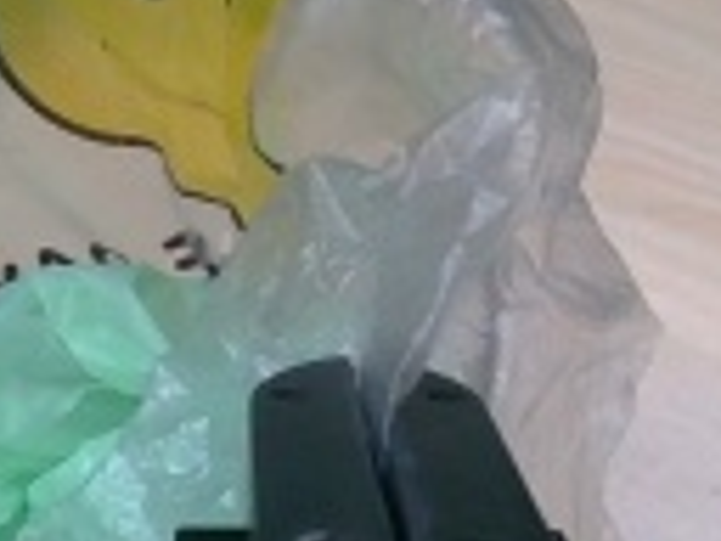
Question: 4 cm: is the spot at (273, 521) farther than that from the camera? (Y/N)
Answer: Y.

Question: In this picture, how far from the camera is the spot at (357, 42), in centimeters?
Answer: 15.4 cm.

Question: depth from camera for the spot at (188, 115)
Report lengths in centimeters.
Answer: 19.6 cm.

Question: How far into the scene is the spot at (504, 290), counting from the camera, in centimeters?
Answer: 11.9 cm.

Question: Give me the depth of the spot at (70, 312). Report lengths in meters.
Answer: 0.203 m.

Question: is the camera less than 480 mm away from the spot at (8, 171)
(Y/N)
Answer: Y.

